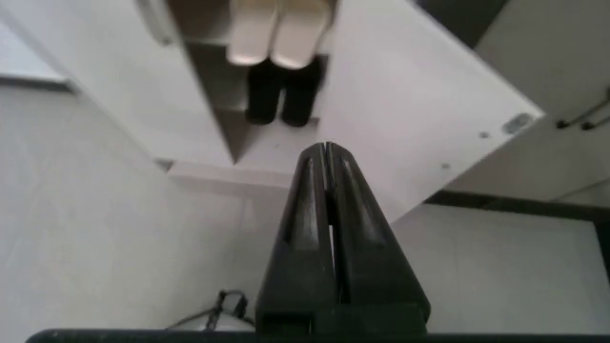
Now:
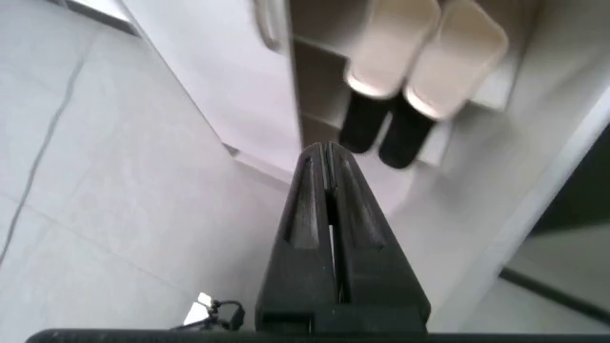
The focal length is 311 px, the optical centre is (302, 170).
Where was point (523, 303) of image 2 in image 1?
[436, 219]
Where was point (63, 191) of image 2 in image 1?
out of view
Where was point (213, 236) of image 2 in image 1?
[167, 247]
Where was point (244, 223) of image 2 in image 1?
[193, 227]
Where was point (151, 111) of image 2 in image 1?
[74, 153]
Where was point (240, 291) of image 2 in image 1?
[205, 288]
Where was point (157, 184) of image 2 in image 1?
[98, 217]
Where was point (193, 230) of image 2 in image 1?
[146, 248]
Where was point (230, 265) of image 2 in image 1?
[189, 268]
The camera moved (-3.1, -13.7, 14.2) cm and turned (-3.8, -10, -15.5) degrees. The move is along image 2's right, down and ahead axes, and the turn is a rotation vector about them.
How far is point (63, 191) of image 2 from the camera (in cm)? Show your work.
Same point in image 1: out of view, so can't triangulate
Depth ≈ 117.6 cm
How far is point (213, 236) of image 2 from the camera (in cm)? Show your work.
Same point in image 1: (167, 247)
Lens distortion: small
With the camera's turn undone = (167, 247) rotated by (3.8, 10, 15.5) degrees = (216, 193)
Shift in y = 193 − 236 = -43 px
Pixels from centre = 193 − 170 = 23 px
Depth = (focal length × move down − pixels from centre × move ahead) ÷ shift = (311 × (-13.7) − 23 × 14.2) ÷ (-43) = (-4260.7 − 326.6) ÷ (-43) = -4587.3 ÷ (-43) = 106.7 cm
